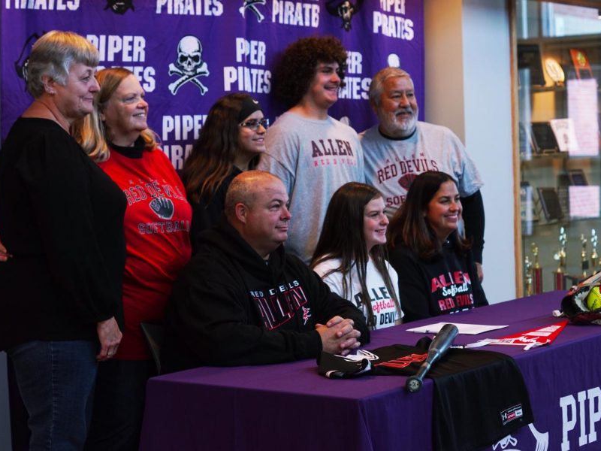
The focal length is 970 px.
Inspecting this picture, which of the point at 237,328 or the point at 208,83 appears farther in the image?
the point at 208,83

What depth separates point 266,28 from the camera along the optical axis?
4.51m

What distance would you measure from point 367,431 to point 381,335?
1039 millimetres

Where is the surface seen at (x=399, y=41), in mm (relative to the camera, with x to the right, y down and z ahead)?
(535, -994, 5223)

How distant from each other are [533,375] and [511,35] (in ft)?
10.4

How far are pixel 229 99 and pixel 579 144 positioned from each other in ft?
10.5

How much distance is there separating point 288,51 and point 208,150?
79 cm

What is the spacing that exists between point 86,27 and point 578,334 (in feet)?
7.28

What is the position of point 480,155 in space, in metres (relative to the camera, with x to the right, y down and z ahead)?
(1.01, -0.39, 5.41)

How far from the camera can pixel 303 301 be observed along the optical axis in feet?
10.6

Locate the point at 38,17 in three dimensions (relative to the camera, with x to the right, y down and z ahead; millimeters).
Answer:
(-1007, -799, 3721)

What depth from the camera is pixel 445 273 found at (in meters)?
4.12

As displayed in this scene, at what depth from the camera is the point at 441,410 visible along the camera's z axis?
2.46 meters

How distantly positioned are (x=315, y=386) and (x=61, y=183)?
2.99ft

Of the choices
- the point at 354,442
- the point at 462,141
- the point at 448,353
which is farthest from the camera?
the point at 462,141

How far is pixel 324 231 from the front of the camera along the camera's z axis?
12.5 ft

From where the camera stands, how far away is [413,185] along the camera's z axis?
424 cm

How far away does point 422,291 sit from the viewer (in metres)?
4.00

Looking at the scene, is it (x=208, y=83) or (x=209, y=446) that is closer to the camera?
(x=209, y=446)

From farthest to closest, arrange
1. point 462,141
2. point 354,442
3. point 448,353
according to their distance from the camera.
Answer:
point 462,141
point 448,353
point 354,442

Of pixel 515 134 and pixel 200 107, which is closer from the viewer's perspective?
pixel 200 107

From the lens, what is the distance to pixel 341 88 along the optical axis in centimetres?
480

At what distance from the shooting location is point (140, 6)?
13.2 ft
